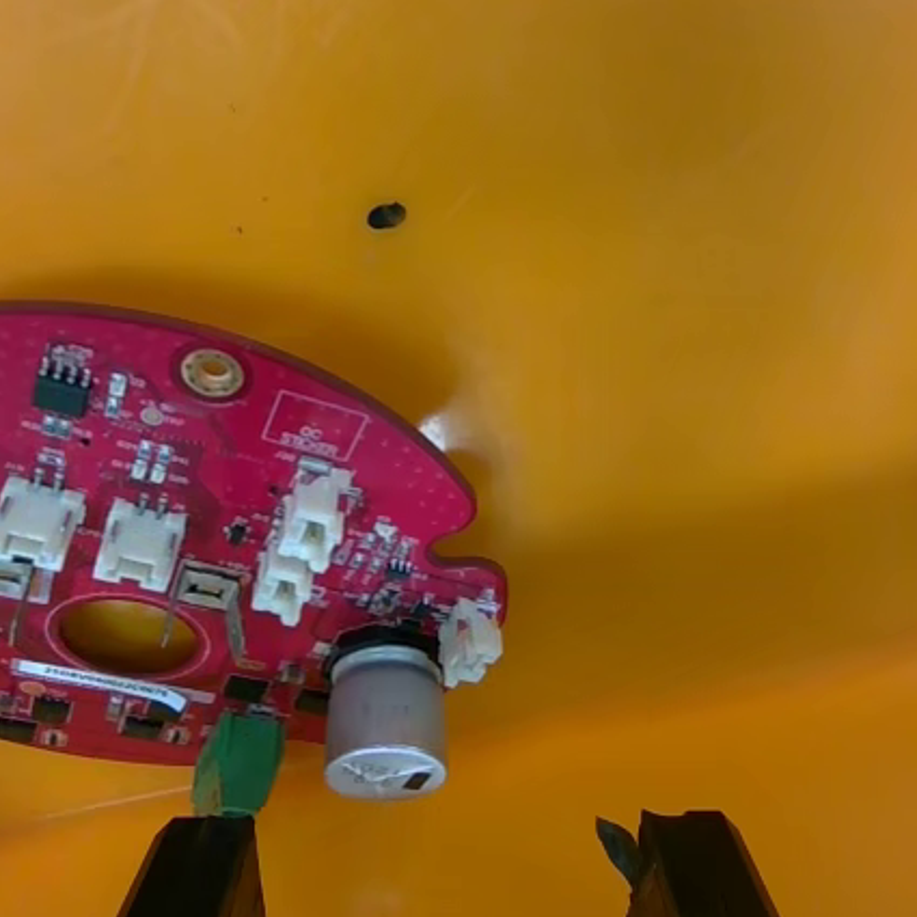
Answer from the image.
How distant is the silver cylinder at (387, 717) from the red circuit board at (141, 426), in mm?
47 mm

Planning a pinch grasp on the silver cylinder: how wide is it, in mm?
15 mm

